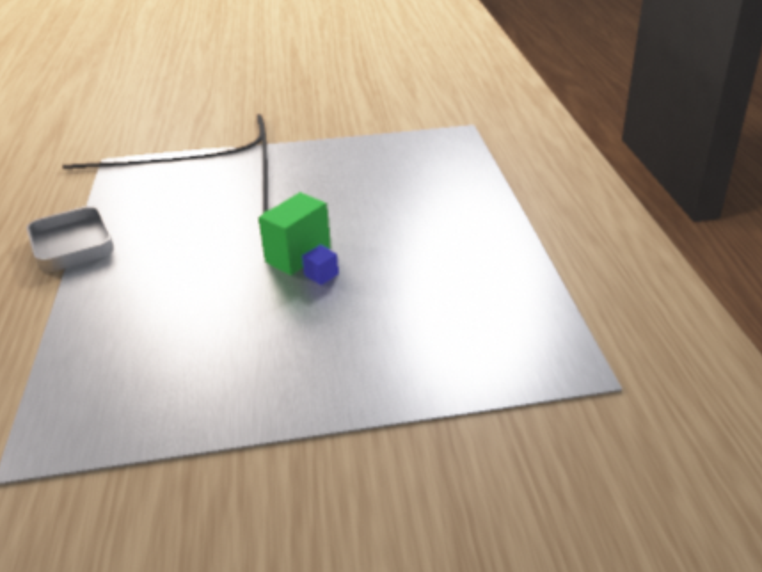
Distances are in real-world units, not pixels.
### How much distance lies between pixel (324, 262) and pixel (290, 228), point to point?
38 millimeters

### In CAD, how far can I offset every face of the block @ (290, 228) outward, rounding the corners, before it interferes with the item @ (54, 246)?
137 millimeters

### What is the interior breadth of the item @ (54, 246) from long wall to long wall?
59 millimeters

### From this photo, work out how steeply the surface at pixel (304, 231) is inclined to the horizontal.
90 degrees

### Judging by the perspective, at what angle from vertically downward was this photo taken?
52 degrees

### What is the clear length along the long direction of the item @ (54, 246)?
68 millimeters

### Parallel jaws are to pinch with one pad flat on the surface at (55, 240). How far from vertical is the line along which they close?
0 degrees

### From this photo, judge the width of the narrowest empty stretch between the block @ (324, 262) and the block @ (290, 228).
8 millimeters

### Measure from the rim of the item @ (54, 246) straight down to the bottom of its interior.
12 millimeters

